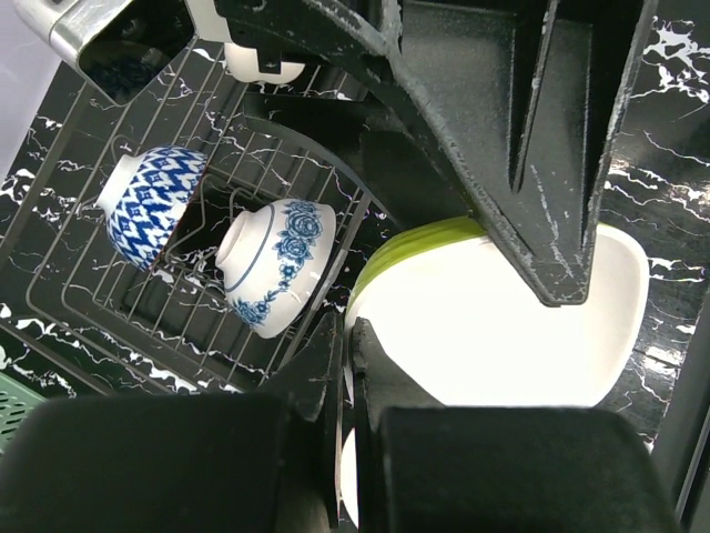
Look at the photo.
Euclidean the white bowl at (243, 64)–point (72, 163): 23.1 centimeters
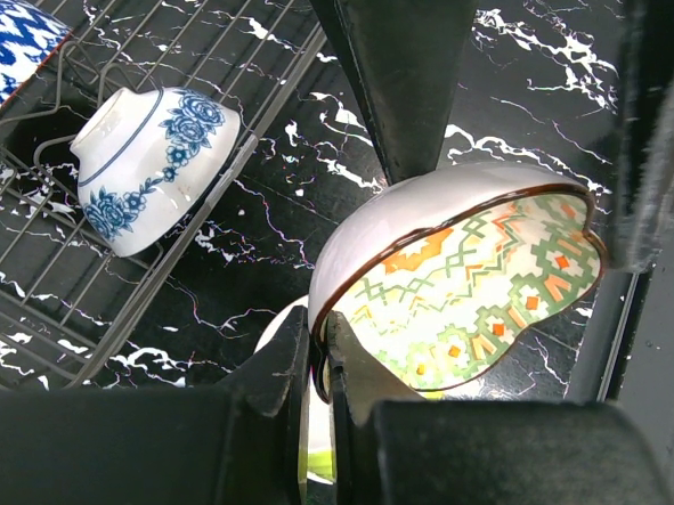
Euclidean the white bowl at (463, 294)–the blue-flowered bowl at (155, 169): 16.7 centimeters
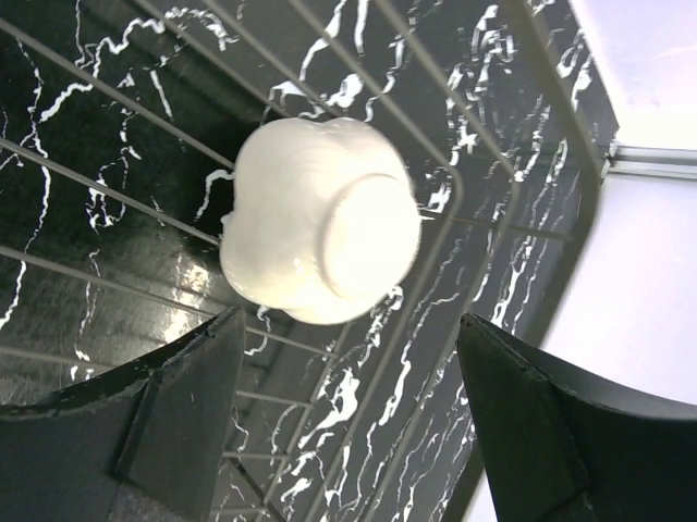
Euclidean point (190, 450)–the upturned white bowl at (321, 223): 8.7 centimeters
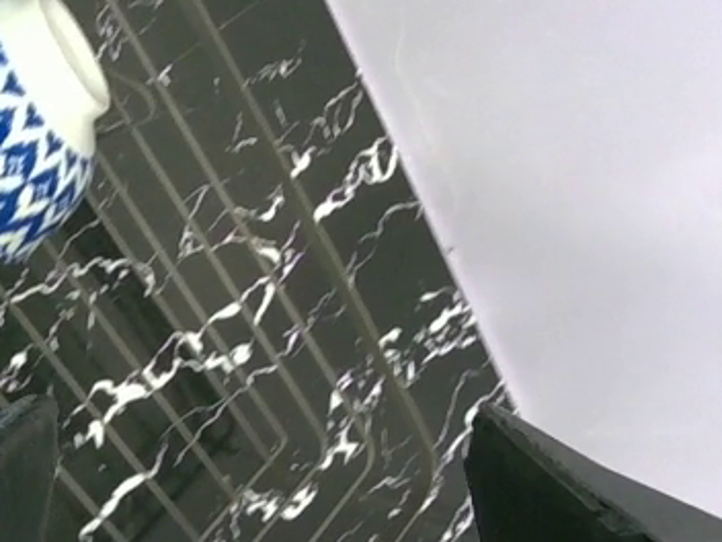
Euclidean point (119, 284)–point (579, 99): 26.2 centimeters
